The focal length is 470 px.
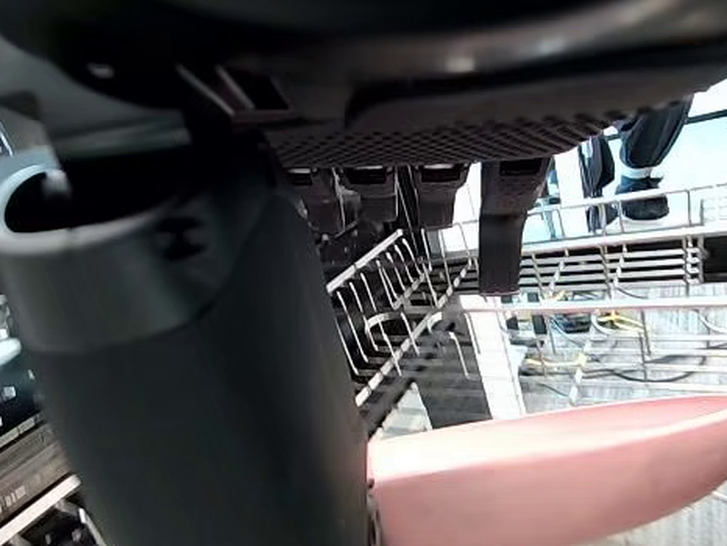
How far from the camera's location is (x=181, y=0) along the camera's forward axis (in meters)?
0.048

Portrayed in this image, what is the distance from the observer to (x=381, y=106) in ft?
0.207

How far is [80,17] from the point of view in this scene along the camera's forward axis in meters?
0.049

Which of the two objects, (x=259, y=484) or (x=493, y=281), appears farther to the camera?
(x=493, y=281)

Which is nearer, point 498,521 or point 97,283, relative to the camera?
point 97,283

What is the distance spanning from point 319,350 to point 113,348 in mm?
26

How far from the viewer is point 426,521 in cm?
10.2

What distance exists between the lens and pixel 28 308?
50 mm

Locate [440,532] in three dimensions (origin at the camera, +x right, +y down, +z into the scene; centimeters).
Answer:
(1.7, 6.0, 10.4)

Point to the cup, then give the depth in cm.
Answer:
(568, 476), 9.9 cm

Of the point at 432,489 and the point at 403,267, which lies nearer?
the point at 432,489

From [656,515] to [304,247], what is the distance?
4.17 inches

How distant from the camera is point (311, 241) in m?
0.070

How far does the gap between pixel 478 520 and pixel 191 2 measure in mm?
108

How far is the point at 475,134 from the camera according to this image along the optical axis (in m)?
0.074

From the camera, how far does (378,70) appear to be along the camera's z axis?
2.21 inches

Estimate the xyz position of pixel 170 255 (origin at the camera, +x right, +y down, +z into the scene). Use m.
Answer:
(-0.020, -0.002, 0.050)

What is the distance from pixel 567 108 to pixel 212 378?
56mm
